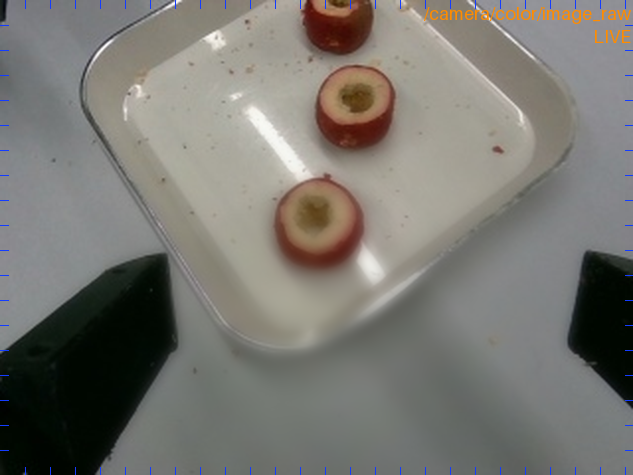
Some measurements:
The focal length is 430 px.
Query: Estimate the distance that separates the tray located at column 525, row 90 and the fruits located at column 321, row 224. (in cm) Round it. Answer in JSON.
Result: {"estimate_cm": 10}
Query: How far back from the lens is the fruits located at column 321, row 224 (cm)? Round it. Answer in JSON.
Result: {"estimate_cm": 15}
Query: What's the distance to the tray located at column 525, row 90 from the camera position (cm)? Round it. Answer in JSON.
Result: {"estimate_cm": 17}
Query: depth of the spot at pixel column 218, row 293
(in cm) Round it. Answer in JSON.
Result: {"estimate_cm": 15}
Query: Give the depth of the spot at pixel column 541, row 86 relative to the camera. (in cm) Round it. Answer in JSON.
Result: {"estimate_cm": 16}
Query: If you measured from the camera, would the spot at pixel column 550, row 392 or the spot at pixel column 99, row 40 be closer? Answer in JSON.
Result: {"estimate": "spot at pixel column 550, row 392"}
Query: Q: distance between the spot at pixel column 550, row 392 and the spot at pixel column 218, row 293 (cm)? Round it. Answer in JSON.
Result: {"estimate_cm": 12}
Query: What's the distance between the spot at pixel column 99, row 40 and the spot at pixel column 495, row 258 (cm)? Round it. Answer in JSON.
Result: {"estimate_cm": 20}
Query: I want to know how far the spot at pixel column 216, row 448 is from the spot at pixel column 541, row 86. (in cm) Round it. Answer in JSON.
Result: {"estimate_cm": 18}
